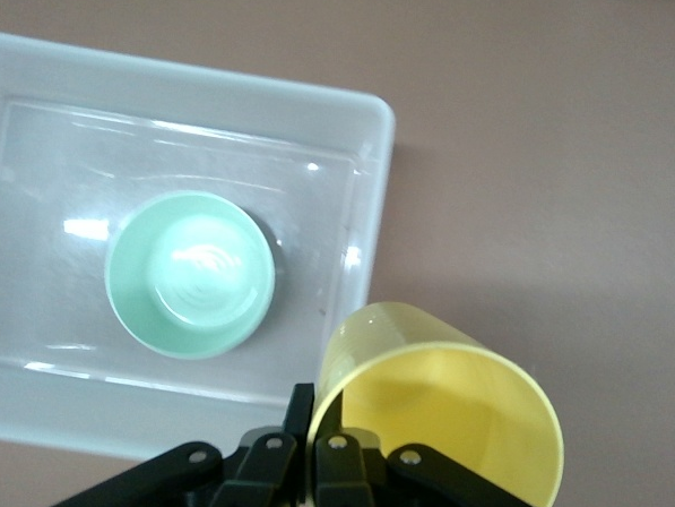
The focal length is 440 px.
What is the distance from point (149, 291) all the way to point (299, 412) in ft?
0.863

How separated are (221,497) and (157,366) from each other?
0.987ft

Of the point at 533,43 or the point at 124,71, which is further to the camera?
the point at 533,43

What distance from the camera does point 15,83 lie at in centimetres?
33.4

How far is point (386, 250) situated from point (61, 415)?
263 mm

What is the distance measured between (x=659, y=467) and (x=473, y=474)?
386mm

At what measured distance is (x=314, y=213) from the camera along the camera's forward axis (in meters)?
0.365

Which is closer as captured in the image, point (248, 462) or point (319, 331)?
point (248, 462)

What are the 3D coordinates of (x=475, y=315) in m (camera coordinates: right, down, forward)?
(0.116, 0.052, 0.367)

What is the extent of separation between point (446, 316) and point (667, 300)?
0.196 m

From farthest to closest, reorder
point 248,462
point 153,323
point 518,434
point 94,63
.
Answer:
point 153,323
point 94,63
point 518,434
point 248,462

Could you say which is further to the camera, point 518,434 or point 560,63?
point 560,63

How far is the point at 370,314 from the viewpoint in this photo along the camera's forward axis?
203 millimetres

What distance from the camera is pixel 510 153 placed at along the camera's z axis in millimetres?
370

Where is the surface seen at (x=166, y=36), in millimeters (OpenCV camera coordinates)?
(-141, -179, 364)

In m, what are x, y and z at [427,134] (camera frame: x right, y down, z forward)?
(0.076, -0.100, 0.369)

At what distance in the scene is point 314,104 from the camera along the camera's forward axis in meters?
0.281

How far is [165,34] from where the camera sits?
14.34 inches

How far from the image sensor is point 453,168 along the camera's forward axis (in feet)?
1.209

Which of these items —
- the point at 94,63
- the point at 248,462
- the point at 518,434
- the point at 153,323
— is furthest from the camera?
the point at 153,323

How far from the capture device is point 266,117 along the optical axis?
0.319 meters

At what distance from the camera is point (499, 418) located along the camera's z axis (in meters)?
0.169

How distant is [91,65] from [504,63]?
31.5 cm
